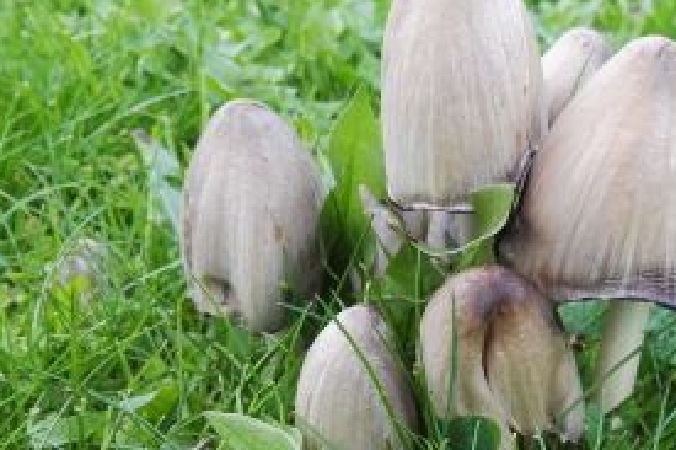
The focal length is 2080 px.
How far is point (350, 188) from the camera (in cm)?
53.4
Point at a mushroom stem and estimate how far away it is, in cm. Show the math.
Location: (620, 350)
Opposite edges: (608, 411), (630, 301)
Size in the image = √((630 − 608)² + (411 − 301)²) = 112 px
True size ≈ 2.8 cm
Depth = focal length × true size / size in the image = 2080 × 2.8 / 112 = 52.0 cm
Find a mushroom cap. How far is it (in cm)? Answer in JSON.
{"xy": [458, 77], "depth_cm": 47.4}
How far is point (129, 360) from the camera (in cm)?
57.5
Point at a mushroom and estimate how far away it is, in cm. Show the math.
Location: (632, 200)
Opposite edges: (603, 406), (657, 38)
Size in the image = √((657 − 603)² + (406 − 38)²) = 372 px
True size ≈ 8.4 cm
Depth = focal length × true size / size in the image = 2080 × 8.4 / 372 = 47.0 cm
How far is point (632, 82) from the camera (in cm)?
46.7
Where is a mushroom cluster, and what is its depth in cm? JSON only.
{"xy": [446, 146], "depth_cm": 47.9}
